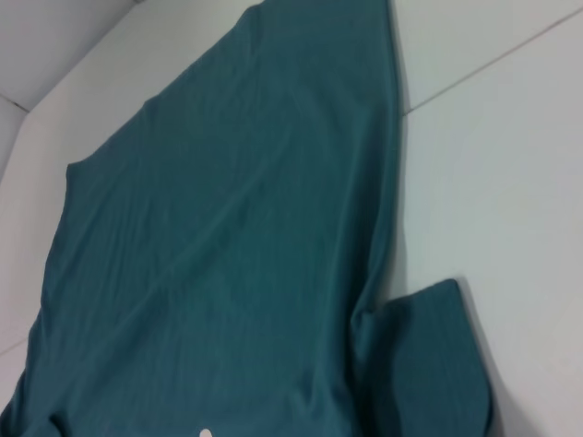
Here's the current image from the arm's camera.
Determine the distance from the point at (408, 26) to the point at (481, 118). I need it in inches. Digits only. 5.2
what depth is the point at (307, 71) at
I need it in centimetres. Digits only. 51.3
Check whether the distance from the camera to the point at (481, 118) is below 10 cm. Nope
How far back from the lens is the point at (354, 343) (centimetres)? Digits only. 32.0
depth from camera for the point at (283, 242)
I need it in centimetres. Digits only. 42.5
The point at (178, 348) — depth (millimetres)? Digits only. 457
